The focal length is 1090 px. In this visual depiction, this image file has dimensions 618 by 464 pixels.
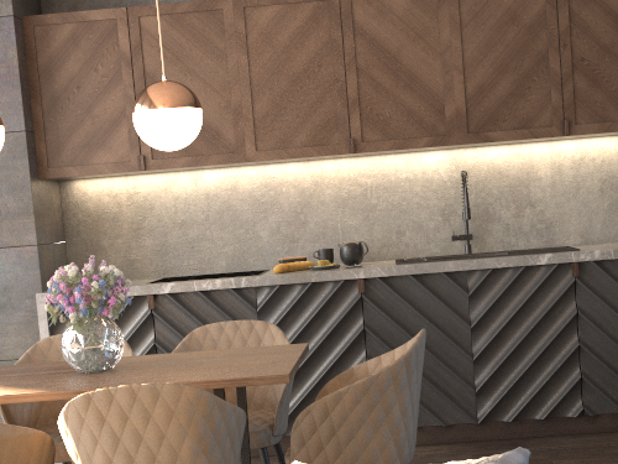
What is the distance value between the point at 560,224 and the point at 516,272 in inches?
27.5

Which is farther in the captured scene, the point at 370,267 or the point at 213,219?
the point at 213,219

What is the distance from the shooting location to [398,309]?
5.64 m

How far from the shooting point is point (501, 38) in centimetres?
578

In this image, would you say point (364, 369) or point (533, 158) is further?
point (533, 158)

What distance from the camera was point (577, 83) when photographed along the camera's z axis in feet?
18.9

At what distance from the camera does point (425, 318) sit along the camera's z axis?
5595mm

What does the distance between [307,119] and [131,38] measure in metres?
1.03

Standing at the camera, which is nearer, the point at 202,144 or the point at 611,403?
the point at 611,403

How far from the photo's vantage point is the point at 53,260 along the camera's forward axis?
6.10m

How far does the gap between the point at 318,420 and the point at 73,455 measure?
31.4 inches

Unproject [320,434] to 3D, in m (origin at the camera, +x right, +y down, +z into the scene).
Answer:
(0.04, 0.66, 3.51)

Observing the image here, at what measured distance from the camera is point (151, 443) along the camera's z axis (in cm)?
302

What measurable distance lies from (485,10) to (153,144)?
2627mm

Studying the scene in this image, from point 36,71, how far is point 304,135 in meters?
1.48

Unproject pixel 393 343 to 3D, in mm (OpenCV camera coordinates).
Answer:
(441, 579, 5641)

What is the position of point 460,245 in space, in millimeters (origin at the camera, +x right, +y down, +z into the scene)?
(859, 78, 6163)

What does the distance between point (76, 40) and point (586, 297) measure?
9.90 feet

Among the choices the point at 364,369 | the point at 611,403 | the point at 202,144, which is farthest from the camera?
the point at 202,144

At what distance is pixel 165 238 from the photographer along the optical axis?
6.30 metres

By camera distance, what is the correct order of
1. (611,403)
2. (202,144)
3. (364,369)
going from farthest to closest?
(202,144)
(611,403)
(364,369)

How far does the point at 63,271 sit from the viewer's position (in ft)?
12.6

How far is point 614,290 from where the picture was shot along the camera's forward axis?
5.54 m
